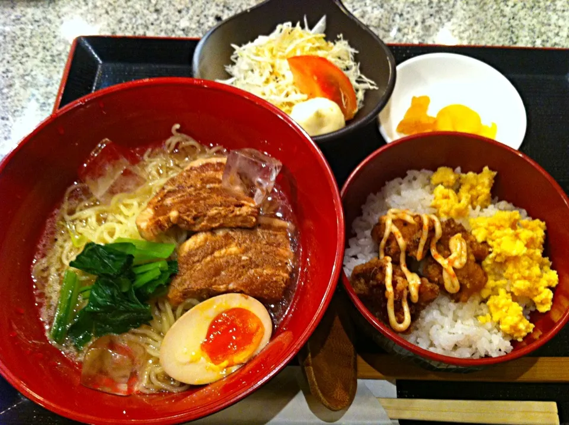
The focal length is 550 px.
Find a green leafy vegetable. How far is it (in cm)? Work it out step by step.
Position in the image: (120, 286)
Edge pixels: (72, 341), (157, 243)
Apparent size = √((157 - 72)² + (341 - 243)²) = 130 px
Physical size ≈ 6.9 cm
Distance from the camera = focal length · physical size / apparent size = 550 · 6.9 / 130 = 29.2 cm
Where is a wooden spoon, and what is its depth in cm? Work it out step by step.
Position in the image: (332, 357)
Edge pixels: (331, 409), (338, 290)
Apparent size = √((338 - 331)² + (409 - 290)²) = 119 px
Physical size ≈ 6.9 cm
Distance from the camera = focal length · physical size / apparent size = 550 · 6.9 / 119 = 31.9 cm
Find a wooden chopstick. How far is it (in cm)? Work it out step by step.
Position in the image: (472, 411)
Edge pixels: (383, 407), (558, 414)
Apparent size = √((558 - 383)² + (414 - 407)²) = 175 px
Physical size ≈ 10.1 cm
Distance from the camera = focal length · physical size / apparent size = 550 · 10.1 / 175 = 31.7 cm
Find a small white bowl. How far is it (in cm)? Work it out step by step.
Position in the image: (456, 90)
Edge pixels: (396, 84), (523, 104)
Apparent size = √((523 - 396)² + (104 - 84)²) = 129 px
Physical size ≈ 9.8 cm
Distance from the camera = focal length · physical size / apparent size = 550 · 9.8 / 129 = 41.8 cm
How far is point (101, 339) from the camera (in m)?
0.297
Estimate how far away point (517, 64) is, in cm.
42.6
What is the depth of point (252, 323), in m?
0.294
